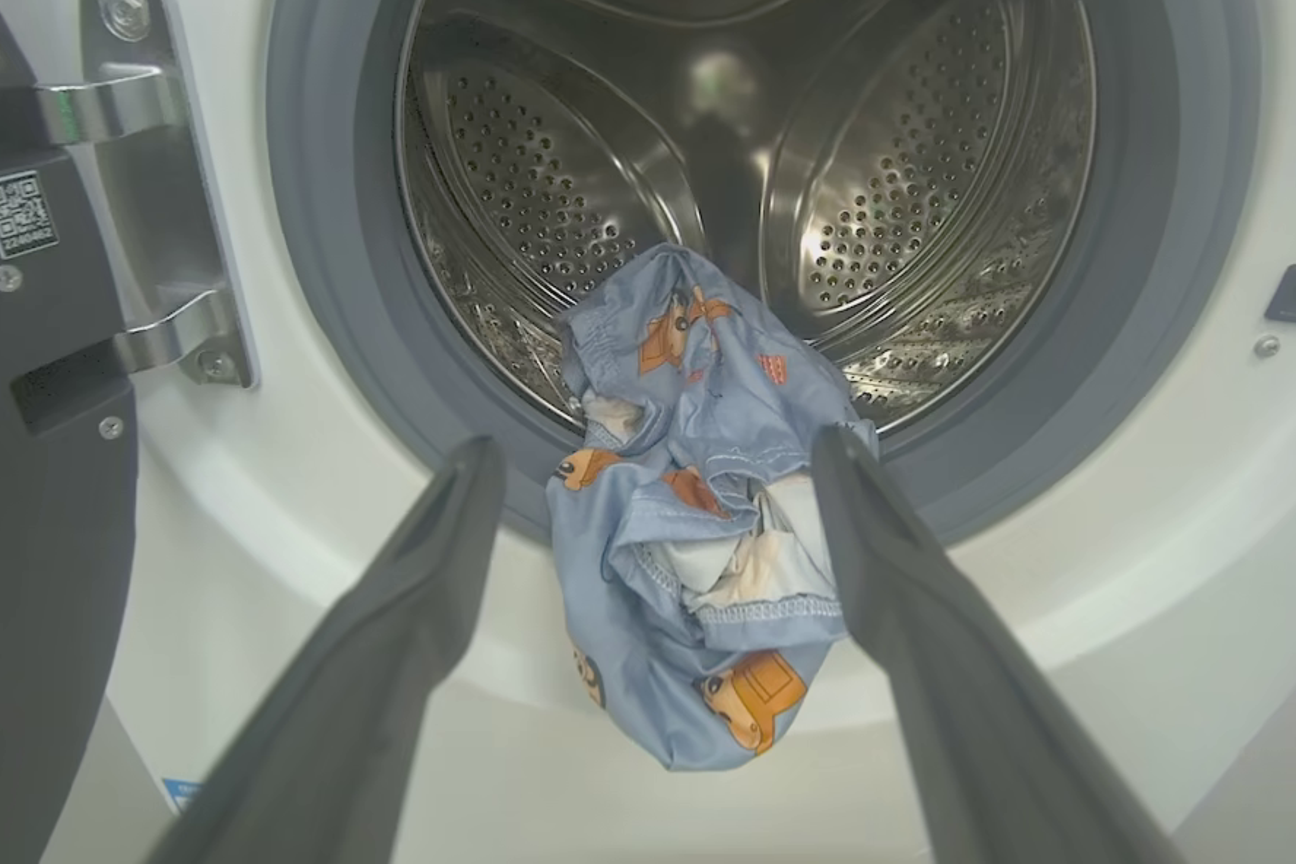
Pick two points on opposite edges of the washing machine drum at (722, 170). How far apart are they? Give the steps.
Real size ~ 32.4 cm
Endpoints: (273, 161), (1242, 182)
Size in the image = sqrt((1242 - 273)**2 + (182 - 161)**2) = 969 px
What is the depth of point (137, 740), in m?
0.362
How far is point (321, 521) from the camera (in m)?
0.299
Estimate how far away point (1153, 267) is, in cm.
25.5
